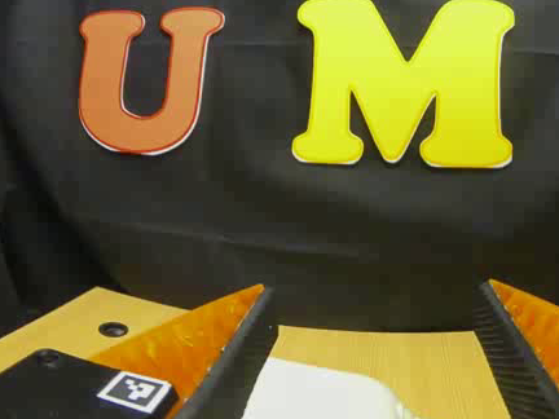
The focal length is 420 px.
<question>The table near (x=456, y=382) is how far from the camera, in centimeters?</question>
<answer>49cm</answer>
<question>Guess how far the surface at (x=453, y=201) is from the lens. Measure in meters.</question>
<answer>0.57m</answer>
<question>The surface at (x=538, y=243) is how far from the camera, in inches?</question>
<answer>22in</answer>
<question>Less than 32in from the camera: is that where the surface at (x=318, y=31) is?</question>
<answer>yep</answer>
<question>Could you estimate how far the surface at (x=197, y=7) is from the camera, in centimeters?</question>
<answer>61cm</answer>
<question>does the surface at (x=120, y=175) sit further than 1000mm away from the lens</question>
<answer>nope</answer>
